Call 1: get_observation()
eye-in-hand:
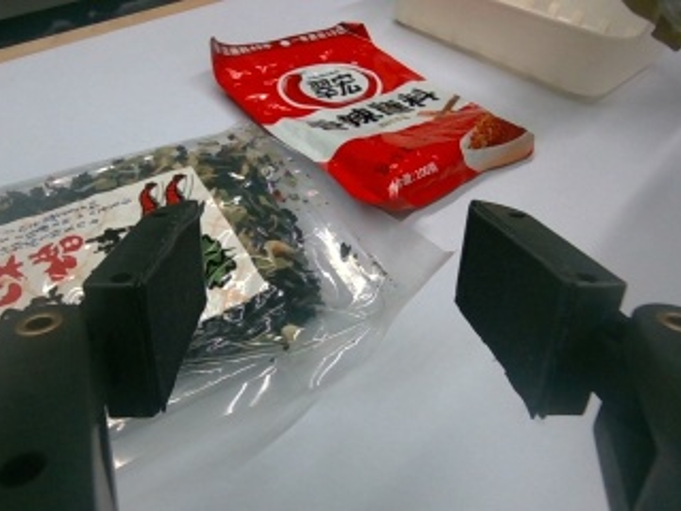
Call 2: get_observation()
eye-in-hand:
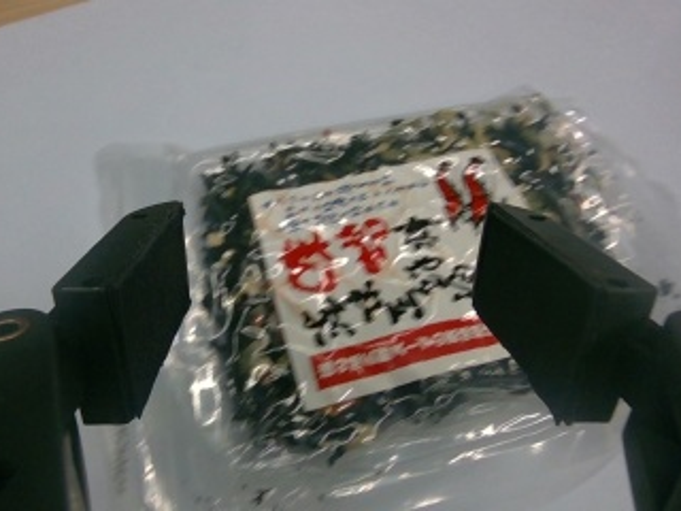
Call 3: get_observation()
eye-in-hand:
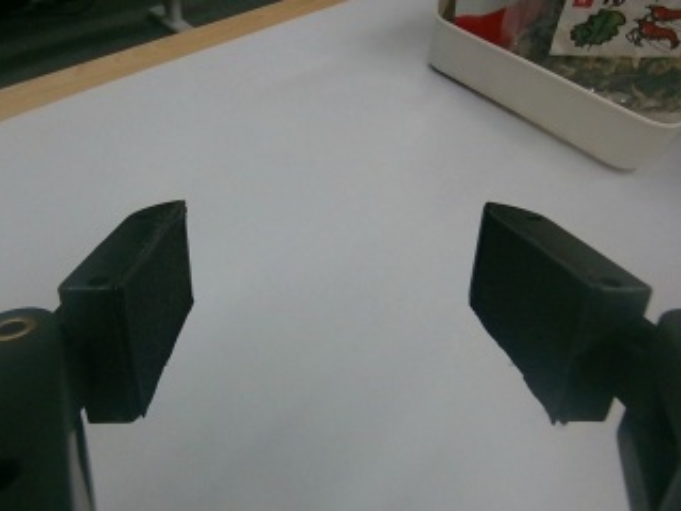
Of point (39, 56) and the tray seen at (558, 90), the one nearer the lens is the tray seen at (558, 90).
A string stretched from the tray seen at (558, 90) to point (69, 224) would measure 37.2 centimetres.
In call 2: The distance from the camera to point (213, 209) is 21.0 centimetres.
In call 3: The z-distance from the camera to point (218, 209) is 30.0 centimetres.
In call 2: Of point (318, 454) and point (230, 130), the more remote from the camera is point (230, 130).
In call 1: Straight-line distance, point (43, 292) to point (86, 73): 24.6 centimetres.
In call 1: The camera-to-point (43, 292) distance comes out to 18.3 centimetres.
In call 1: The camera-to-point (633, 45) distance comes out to 33.5 centimetres.
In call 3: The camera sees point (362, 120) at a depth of 38.9 centimetres.
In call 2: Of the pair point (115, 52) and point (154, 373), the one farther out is point (115, 52).
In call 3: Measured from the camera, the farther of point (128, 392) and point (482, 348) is point (482, 348).
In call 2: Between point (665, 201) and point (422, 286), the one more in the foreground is point (422, 286).
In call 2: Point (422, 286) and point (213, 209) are 9.9 centimetres apart.
